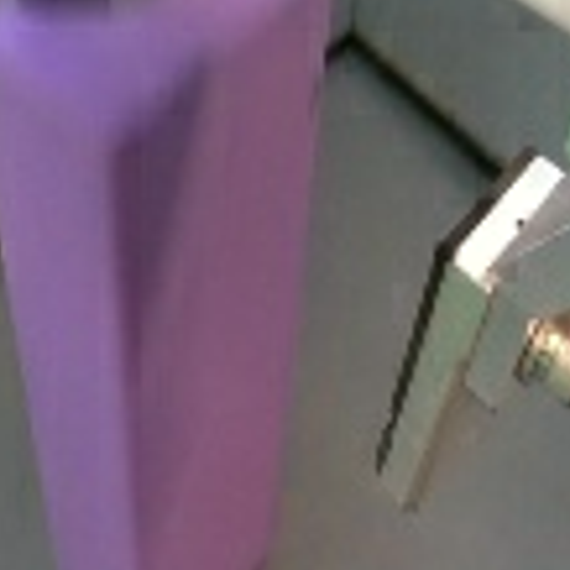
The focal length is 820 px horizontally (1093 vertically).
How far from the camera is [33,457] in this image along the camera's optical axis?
0.266 meters

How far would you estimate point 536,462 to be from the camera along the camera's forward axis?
11.22 inches

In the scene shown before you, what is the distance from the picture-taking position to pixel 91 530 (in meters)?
0.187

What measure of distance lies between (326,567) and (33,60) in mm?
167

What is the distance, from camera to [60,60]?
0.127 metres

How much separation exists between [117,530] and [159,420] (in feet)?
0.094

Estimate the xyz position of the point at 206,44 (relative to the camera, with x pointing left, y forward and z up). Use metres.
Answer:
(0.013, 0.132, 0.028)

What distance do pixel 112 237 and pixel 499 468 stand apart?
19.0cm

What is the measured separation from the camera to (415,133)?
378mm

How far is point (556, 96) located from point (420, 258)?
0.244 feet

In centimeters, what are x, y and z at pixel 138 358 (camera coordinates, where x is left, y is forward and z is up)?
(2.7, 14.7, -1.0)

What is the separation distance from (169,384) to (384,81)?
0.260m

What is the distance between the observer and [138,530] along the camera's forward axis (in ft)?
0.573

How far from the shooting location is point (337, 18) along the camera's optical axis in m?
0.401

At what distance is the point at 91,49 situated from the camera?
129mm

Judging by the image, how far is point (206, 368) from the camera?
170 mm

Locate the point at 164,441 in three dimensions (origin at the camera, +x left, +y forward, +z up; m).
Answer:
(0.025, 0.167, -0.024)
